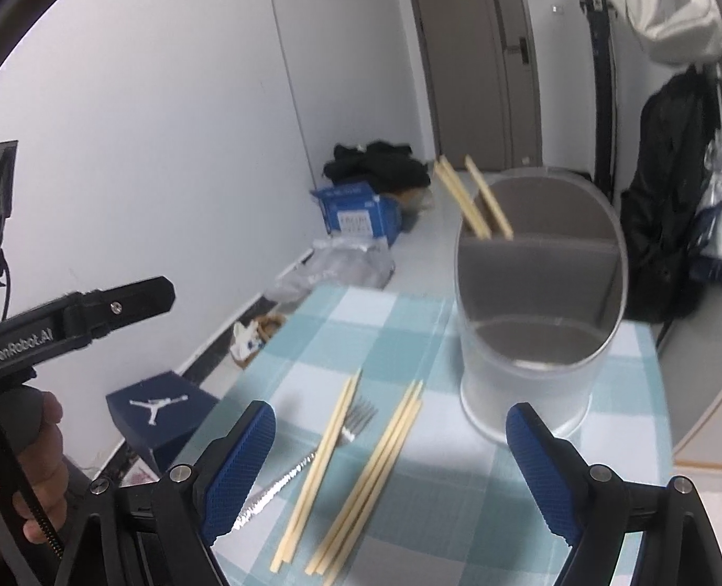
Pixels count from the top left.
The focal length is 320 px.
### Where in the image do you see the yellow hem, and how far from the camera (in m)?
Not visible.

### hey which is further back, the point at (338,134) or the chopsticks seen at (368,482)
point at (338,134)

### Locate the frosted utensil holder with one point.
(536,330)

